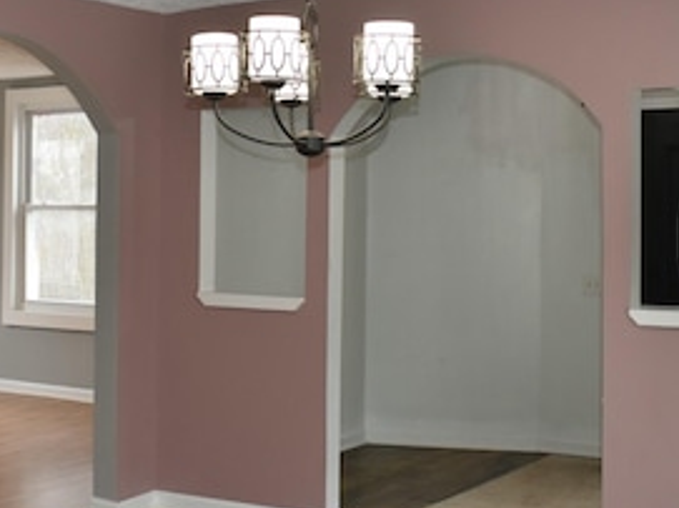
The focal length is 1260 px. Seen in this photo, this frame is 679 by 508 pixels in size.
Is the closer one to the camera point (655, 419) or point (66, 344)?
point (655, 419)

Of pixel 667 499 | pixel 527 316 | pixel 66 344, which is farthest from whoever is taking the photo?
pixel 66 344

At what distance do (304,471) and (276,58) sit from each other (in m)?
2.76

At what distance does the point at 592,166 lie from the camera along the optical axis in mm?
7426

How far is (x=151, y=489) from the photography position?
609 cm

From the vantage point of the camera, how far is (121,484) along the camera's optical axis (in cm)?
591

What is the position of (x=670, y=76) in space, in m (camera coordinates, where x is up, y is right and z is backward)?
(0.69, 1.27, -4.93)

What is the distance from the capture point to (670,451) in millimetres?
4993

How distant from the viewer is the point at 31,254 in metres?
9.58

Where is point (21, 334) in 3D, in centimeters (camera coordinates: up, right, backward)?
(-61, -243, -956)

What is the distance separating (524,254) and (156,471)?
272 centimetres

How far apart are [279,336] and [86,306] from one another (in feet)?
12.5

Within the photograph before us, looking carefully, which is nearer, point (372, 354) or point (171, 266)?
point (171, 266)

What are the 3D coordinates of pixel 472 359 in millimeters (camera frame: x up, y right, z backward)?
(-632, 798, -7739)

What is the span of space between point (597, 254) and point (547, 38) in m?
2.49

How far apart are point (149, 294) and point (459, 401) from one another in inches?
97.2

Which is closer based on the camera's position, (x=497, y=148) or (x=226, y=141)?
(x=226, y=141)

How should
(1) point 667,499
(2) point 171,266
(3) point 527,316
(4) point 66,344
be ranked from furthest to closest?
(4) point 66,344, (3) point 527,316, (2) point 171,266, (1) point 667,499

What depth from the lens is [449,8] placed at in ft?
17.6

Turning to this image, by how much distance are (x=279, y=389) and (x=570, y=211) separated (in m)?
2.52

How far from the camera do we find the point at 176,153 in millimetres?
6044

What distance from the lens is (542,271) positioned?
7613 mm

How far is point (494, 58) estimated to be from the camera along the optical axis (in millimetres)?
5298
